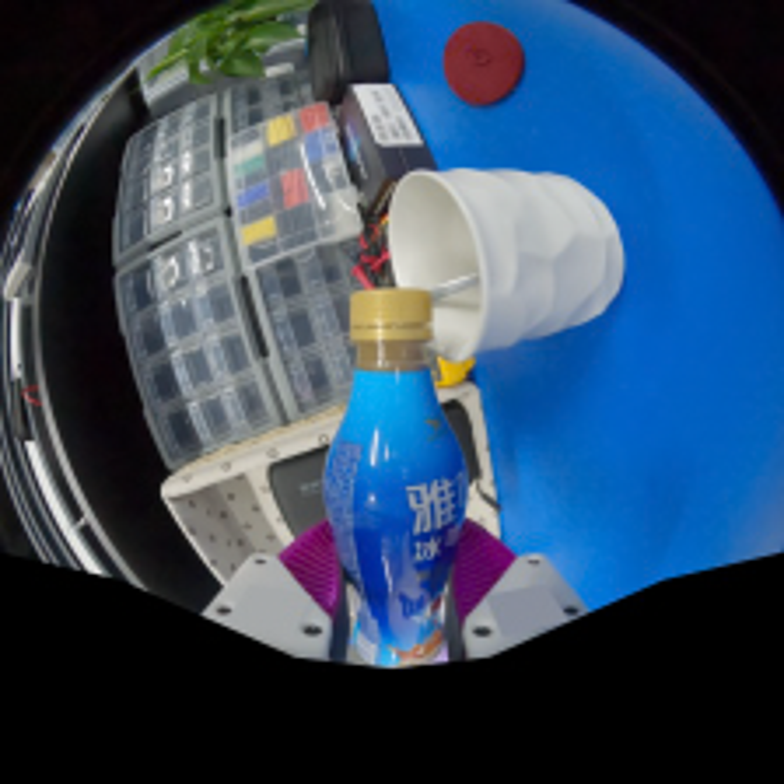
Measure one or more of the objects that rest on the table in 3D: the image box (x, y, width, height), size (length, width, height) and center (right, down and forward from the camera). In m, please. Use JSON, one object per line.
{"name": "white cup", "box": [388, 168, 235, 192], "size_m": [0.079, 0.076, 0.095], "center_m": [0.055, -0.065, 0.123]}

